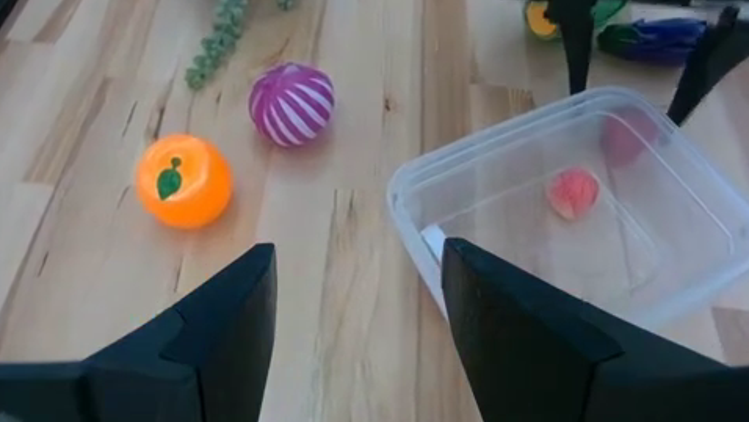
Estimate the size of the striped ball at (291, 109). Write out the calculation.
Actual span ≈ 5.1 cm
Edge pixels: (291, 63), (291, 146)
Apparent span = 146 − 63 = 83 px
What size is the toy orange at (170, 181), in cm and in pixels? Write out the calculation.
Actual span ≈ 5.2 cm
Edge pixels: (135, 181), (231, 181)
Apparent span = 231 − 135 = 96 px
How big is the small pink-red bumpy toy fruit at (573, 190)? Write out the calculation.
Actual span ≈ 3.2 cm
Edge pixels: (558, 214), (587, 171)
Apparent span = √((587 − 558)² + (214 − 171)²) = 52 px
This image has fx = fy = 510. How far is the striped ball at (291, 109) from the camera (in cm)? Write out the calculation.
Distance from the camera = focal length × actual span / apparent span = 510 × 5.1 / 83 = 31.3 cm
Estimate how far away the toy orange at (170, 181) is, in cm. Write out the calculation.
Distance from the camera = focal length × actual span / apparent span = 510 × 5.2 / 96 = 27.6 cm
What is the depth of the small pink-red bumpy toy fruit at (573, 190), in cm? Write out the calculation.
Distance from the camera = focal length × actual span / apparent span = 510 × 3.2 / 52 = 31.4 cm
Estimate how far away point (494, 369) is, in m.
0.082
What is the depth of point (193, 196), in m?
0.273
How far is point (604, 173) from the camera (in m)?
0.328
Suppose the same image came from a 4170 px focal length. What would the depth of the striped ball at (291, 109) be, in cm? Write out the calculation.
Distance from the camera = focal length × actual span / apparent span = 4170 × 5.1 / 83 = 256.2 cm
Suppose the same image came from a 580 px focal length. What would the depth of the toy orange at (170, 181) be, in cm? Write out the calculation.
Distance from the camera = focal length × actual span / apparent span = 580 × 5.2 / 96 = 31.4 cm
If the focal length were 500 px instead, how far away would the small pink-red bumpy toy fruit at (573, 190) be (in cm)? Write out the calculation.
Distance from the camera = focal length × actual span / apparent span = 500 × 3.2 / 52 = 30.8 cm
